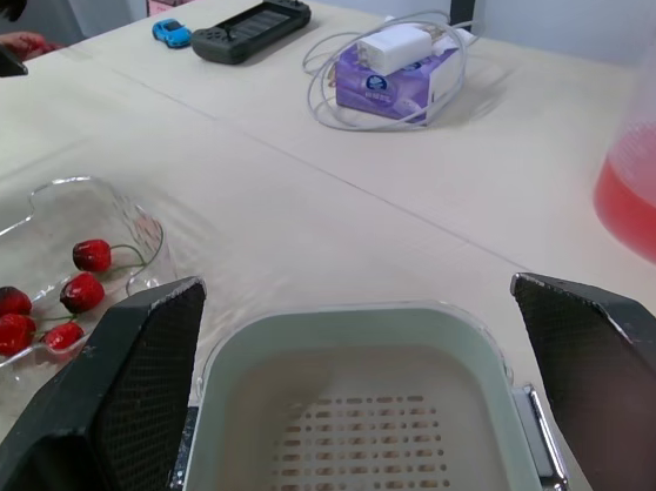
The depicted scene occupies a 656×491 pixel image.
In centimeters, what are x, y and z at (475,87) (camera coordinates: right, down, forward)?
(17.6, -18.9, 55.6)

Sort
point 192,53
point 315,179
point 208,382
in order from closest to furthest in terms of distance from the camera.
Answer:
point 208,382 < point 315,179 < point 192,53

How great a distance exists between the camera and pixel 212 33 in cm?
67.0

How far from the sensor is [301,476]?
0.754 ft

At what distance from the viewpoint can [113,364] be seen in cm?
6.0

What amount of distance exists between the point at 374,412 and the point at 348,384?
20 millimetres

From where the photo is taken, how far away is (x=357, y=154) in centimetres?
48.2

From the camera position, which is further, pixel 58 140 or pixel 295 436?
pixel 58 140

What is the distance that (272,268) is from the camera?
14.76 inches

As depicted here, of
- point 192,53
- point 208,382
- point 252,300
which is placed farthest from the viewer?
point 192,53

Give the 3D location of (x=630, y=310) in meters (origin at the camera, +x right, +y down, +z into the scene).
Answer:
(0.047, 0.010, 0.072)

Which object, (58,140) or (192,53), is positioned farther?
(192,53)

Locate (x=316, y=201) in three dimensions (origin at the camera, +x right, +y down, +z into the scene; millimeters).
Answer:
(-11, -41, 433)

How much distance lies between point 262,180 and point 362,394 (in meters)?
0.272

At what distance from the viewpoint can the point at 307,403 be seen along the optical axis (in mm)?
249

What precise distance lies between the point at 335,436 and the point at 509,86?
0.480 meters

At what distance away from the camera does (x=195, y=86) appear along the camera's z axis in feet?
2.063

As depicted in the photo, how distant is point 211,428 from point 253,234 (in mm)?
216

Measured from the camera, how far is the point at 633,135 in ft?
1.157

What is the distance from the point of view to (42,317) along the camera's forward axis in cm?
35.6

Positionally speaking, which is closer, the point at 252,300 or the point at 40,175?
the point at 252,300

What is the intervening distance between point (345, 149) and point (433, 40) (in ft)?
0.540

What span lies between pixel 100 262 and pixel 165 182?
12.1 cm
